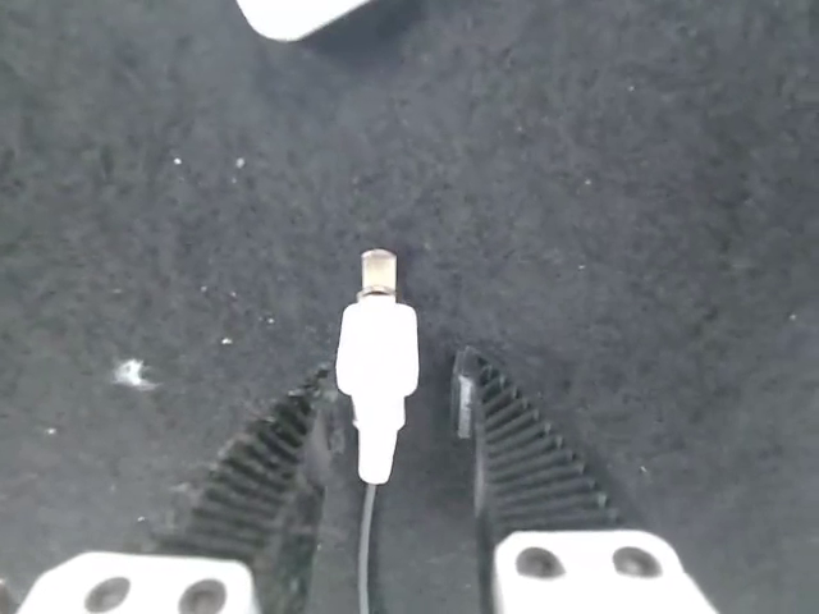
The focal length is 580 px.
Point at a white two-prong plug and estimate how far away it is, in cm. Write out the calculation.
Position in the image: (378, 352)
Edge pixels: (377, 250), (377, 484)
Size in pixels = 484 - 250 = 234 px
True size ≈ 4.8 cm
Distance from the camera = focal length · true size / size in pixels = 580 · 4.8 / 234 = 11.9 cm
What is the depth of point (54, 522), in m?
0.13
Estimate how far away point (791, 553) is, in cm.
15.4
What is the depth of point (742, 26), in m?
0.10
